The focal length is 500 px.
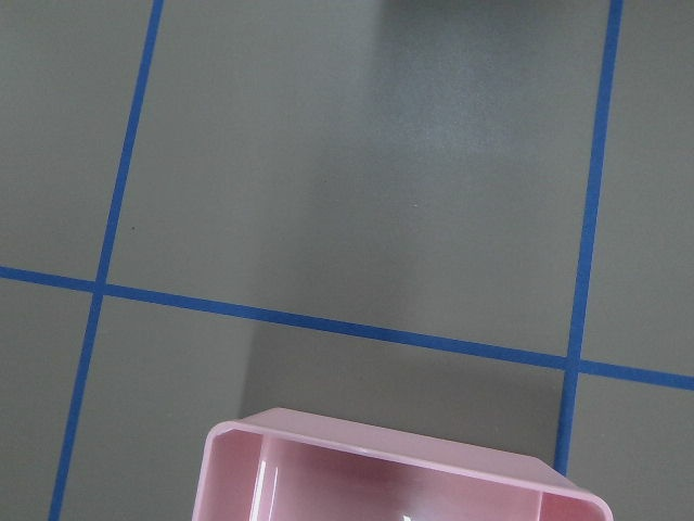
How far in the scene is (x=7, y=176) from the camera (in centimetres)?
47.1

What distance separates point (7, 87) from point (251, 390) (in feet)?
1.230

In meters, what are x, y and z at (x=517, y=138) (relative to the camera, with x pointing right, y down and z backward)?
(0.141, -0.100, -0.417)

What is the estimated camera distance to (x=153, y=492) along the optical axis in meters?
0.425

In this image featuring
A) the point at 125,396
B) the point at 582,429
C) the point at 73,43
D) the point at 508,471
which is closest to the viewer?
the point at 508,471

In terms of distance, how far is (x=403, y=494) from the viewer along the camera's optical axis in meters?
0.399

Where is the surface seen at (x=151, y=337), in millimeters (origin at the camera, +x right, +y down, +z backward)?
(-173, 68, -439)

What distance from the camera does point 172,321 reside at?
43.8 centimetres

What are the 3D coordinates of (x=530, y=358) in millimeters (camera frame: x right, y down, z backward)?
(145, 79, -399)

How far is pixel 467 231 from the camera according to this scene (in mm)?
415

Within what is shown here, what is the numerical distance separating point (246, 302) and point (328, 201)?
4.40 inches

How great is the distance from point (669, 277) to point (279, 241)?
1.036ft

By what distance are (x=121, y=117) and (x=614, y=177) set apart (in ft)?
1.419

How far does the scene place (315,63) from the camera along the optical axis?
44.5 cm

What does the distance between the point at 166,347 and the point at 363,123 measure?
0.260m

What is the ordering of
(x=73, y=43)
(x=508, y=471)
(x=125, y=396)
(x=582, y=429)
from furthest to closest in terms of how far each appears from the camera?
(x=73, y=43) → (x=125, y=396) → (x=582, y=429) → (x=508, y=471)

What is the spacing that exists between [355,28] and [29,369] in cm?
42.1

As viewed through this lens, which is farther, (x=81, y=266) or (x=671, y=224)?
(x=81, y=266)

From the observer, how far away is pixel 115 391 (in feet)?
1.438

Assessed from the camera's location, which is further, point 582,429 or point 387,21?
point 387,21

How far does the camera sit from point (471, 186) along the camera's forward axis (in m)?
0.418

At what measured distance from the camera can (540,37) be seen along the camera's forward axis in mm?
422
